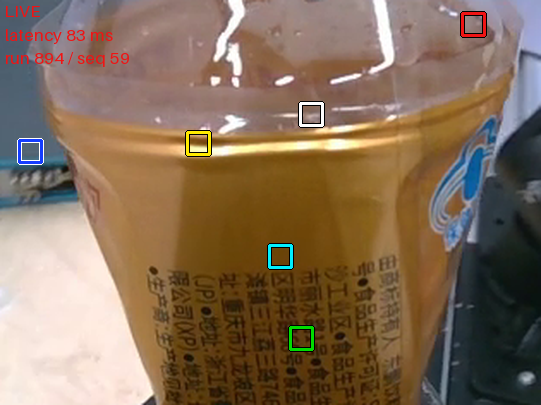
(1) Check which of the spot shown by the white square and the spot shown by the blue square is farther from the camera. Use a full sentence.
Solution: Seen from the camera, of the spot shown by the white square and the spot shown by the blue square the further one is the spot shown by the blue square.
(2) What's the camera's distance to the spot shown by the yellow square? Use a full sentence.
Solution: From the viewpoint of this photo, the spot shown by the yellow square is 0.074 m away.
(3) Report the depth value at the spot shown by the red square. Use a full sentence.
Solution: Looking through the camera, the spot shown by the red square is about 0.081 m away.
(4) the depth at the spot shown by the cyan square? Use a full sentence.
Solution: The z-distance from the camera to the spot shown by the cyan square is 0.078 m.
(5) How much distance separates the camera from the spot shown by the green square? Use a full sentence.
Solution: The spot shown by the green square has a depth from the camera of 0.083 m.
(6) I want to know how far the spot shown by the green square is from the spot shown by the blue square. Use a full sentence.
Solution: In the real scene, the spot shown by the green square and the spot shown by the blue square are separated by 0.437 m, point to point.
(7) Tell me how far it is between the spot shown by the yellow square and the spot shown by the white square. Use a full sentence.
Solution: The straight-line distance between the spot shown by the yellow square and the spot shown by the white square is 0.011 m.
